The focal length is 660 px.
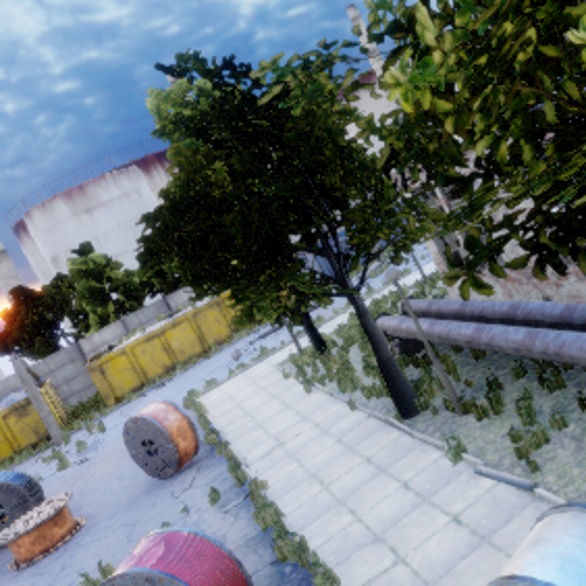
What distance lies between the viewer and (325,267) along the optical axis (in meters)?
42.1

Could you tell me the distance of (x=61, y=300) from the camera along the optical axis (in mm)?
50367

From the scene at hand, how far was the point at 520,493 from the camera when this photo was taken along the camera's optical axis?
10130 millimetres

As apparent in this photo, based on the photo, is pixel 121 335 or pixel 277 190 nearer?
pixel 277 190

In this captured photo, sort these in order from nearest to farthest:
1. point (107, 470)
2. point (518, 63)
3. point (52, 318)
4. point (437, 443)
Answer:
point (518, 63) < point (437, 443) < point (107, 470) < point (52, 318)

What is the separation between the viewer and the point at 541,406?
12.3 metres

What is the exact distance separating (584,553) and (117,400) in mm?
36007

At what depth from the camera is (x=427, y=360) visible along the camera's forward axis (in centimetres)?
1768

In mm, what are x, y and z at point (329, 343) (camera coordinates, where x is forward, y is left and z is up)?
(25503, -1553, -1816)

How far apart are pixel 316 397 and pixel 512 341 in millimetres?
8814

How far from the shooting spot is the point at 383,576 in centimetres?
1025

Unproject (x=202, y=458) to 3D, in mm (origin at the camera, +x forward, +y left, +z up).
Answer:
(20990, 2415, -4720)

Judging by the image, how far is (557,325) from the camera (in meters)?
12.8

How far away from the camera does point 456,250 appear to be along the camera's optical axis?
22232mm

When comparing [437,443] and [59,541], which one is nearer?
[437,443]

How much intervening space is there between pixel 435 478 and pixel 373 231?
15.4 feet

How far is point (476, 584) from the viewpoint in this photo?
8854 millimetres

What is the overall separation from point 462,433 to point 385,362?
8.63ft

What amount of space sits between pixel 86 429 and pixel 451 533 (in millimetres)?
27934

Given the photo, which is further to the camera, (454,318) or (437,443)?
(454,318)

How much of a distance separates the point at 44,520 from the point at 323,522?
10136mm

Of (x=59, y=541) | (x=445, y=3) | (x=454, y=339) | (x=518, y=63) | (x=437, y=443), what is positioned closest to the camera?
(x=518, y=63)

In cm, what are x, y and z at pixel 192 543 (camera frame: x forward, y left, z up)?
(1024, 129, -346)
